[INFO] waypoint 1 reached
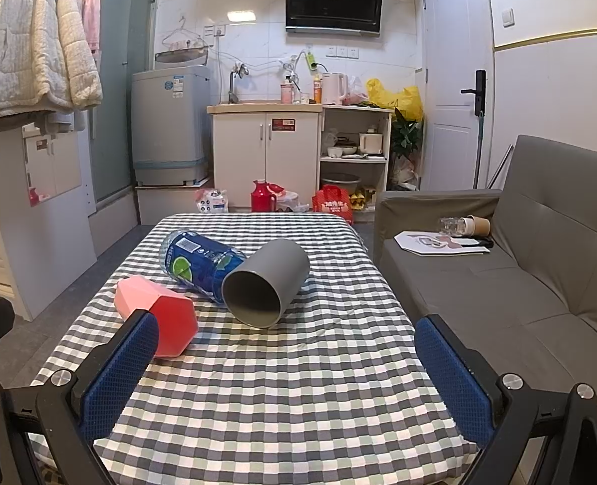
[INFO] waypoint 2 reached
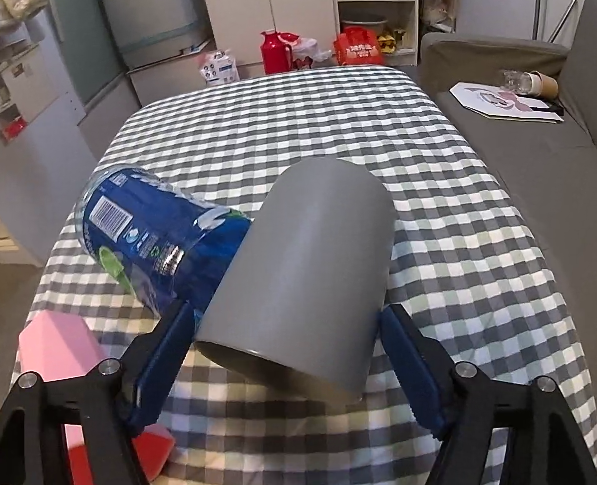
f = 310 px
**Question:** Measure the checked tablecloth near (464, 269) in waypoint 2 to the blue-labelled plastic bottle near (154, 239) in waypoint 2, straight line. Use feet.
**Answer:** 0.6 ft

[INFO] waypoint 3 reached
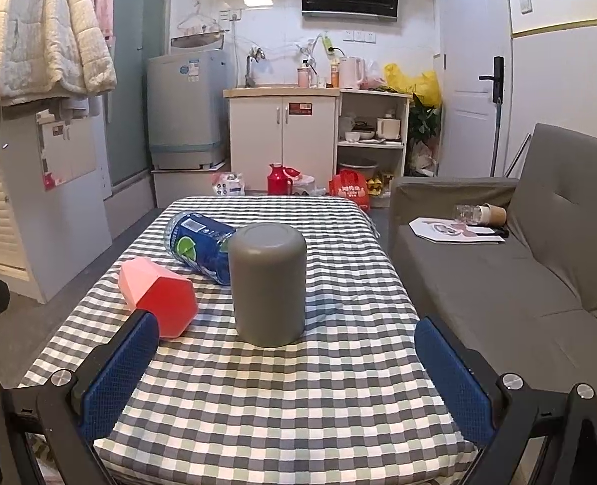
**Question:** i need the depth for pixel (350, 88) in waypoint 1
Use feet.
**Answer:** 6.4 ft

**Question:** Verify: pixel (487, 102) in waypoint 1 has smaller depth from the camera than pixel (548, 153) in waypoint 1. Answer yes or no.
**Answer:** no

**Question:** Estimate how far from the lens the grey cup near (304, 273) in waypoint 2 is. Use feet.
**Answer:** 0.3 ft

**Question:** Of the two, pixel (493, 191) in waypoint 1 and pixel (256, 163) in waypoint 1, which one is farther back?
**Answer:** pixel (256, 163) in waypoint 1

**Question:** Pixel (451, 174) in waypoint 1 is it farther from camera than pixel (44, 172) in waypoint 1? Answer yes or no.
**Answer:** yes

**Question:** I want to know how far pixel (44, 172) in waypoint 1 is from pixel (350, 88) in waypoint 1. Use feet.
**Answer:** 6.4 ft

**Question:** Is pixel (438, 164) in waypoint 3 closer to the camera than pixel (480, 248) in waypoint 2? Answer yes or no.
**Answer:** no

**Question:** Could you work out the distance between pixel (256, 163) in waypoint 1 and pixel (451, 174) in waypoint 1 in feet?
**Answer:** 4.2 ft

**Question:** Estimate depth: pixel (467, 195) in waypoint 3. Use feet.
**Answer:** 3.5 ft

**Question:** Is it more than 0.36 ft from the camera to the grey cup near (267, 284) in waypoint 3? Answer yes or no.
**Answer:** yes

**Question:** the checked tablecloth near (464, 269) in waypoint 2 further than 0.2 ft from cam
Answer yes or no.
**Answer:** yes

